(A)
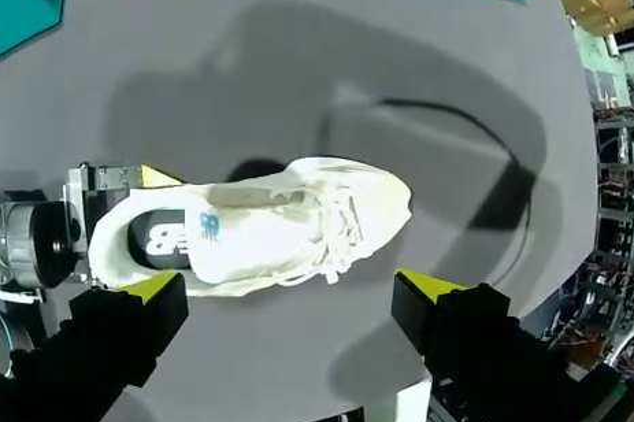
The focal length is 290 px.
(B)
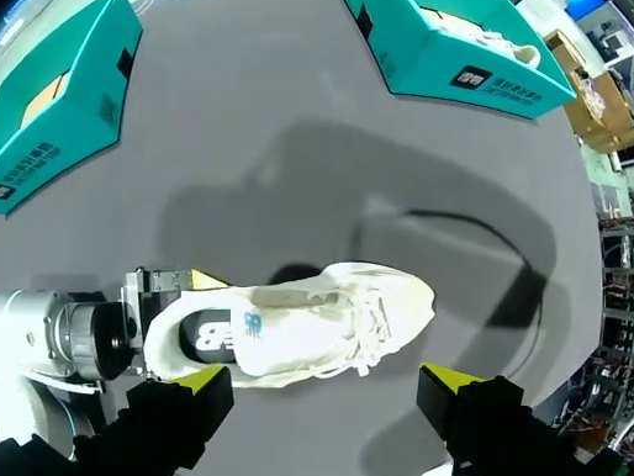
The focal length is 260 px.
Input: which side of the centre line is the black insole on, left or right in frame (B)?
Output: left
